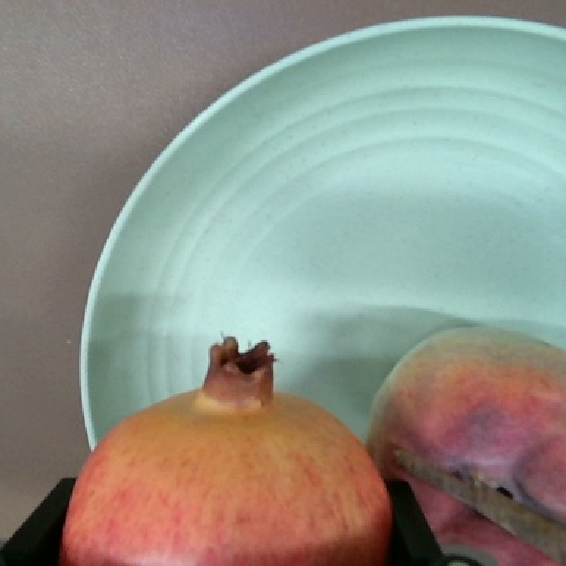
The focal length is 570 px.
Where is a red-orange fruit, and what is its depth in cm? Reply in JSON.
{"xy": [222, 525], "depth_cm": 10.3}
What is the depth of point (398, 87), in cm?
17.3
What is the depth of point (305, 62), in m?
0.166
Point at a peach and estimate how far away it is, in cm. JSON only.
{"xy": [508, 453], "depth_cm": 15.3}
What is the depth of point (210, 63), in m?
0.186
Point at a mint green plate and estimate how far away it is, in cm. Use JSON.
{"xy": [420, 203], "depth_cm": 18.7}
